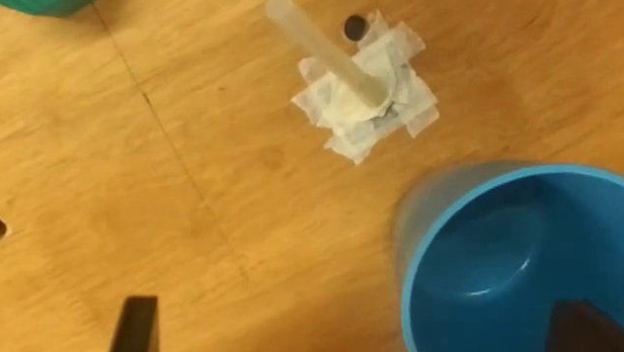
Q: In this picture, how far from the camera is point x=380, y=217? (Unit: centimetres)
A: The distance between the lens and point x=380, y=217 is 28.3 cm.
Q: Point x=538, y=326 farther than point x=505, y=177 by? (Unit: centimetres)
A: Point x=538, y=326 sits deeper in the scene than point x=505, y=177, by 6.5 cm.
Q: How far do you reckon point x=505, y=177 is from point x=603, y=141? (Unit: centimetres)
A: The 3D distance between point x=505, y=177 and point x=603, y=141 comes to 10.5 cm.
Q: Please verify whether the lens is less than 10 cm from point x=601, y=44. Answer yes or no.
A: No.
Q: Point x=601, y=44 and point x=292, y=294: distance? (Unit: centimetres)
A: The straight-line distance between point x=601, y=44 and point x=292, y=294 is 14.2 cm.
